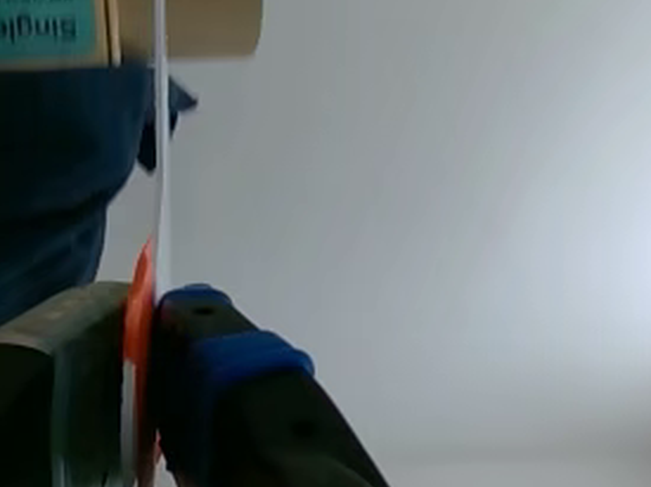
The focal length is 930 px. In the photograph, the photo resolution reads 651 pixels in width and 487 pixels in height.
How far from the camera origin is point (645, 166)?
62.95 inches

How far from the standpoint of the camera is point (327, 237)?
5.658 ft

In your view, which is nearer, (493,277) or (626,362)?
(493,277)

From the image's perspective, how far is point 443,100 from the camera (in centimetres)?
143.7

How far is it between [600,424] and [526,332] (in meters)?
0.607

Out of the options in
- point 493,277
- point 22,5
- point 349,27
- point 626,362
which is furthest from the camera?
point 626,362

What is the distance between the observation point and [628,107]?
147.6 centimetres

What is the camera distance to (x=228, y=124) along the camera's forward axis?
1.445 meters

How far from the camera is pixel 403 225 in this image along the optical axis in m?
1.708

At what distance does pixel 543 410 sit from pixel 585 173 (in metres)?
0.994

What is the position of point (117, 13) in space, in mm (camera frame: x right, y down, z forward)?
(-128, -141, 566)

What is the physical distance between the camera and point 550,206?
1.683 m

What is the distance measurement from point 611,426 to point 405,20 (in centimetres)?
161.5

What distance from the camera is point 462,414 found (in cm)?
242.4

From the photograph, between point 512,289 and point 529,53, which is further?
point 512,289

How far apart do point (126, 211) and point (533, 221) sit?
0.730 metres

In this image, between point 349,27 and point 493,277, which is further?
point 493,277

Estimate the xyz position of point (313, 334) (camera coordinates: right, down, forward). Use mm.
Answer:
(-29, 202, 2039)

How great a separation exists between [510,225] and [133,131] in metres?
1.227

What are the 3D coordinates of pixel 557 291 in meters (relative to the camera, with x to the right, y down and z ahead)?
(0.466, 0.101, 1.927)

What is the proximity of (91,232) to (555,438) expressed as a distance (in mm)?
2172

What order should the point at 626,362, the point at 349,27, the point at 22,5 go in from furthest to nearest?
the point at 626,362 → the point at 349,27 → the point at 22,5

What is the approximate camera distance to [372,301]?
6.331 ft
